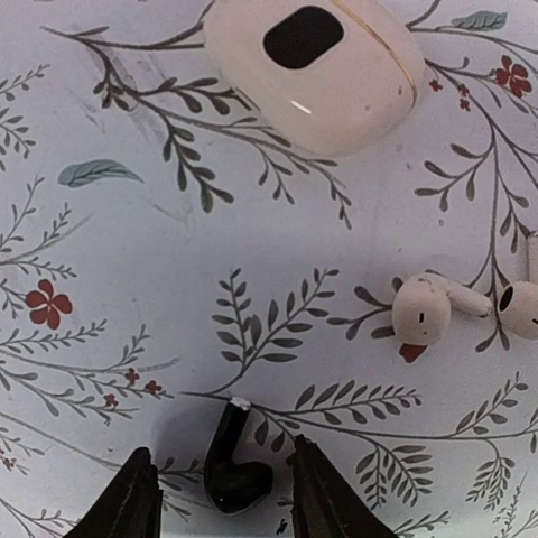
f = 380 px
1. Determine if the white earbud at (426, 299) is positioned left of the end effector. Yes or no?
no
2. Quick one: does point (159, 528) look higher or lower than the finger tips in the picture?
lower
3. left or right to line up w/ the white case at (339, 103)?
right
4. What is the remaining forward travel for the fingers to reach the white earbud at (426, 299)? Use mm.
~6 mm
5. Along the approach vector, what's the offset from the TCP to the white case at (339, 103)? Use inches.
~0.7 in
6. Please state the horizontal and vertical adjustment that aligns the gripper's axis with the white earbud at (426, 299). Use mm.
46 mm to the right, 46 mm up
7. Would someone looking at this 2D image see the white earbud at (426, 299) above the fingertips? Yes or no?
yes
